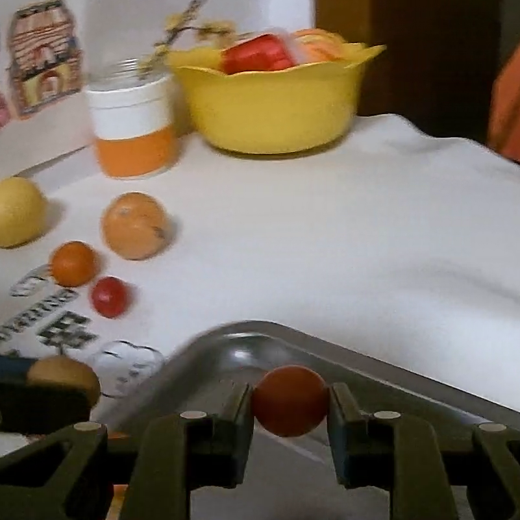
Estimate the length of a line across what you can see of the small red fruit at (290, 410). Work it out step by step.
Physical size ~ 2.2 cm
Opposite edges: (290, 365), (290, 437)
Size in the image = 437 - 365 = 72 px
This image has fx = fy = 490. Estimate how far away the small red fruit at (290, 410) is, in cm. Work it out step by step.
Depth = focal length * physical size / size in the image = 490 * 2.2 / 72 = 15.0 cm
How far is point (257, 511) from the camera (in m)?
0.18
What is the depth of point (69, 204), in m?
0.41
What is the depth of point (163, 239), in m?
0.35
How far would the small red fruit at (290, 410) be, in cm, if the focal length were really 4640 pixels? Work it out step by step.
Depth = focal length * physical size / size in the image = 4640 * 2.2 / 72 = 141.8 cm
